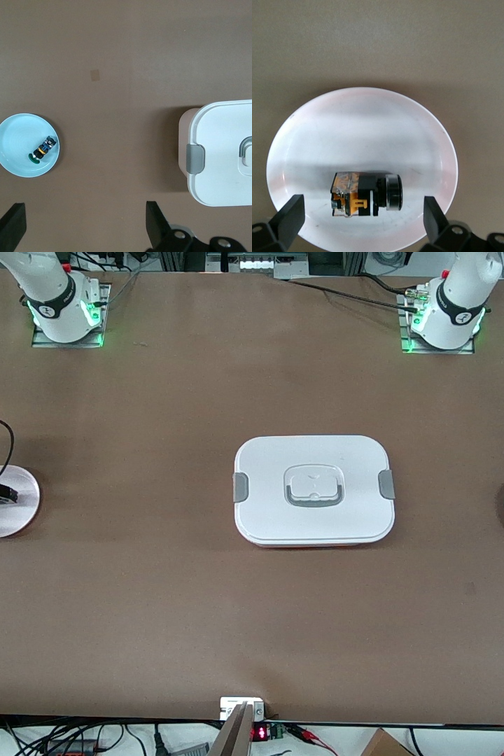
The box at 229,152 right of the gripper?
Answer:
yep
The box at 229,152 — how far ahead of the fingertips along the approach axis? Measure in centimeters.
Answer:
Only counting the approach direction, the box at 229,152 is forward of the fingertip plane by 27.5 cm.
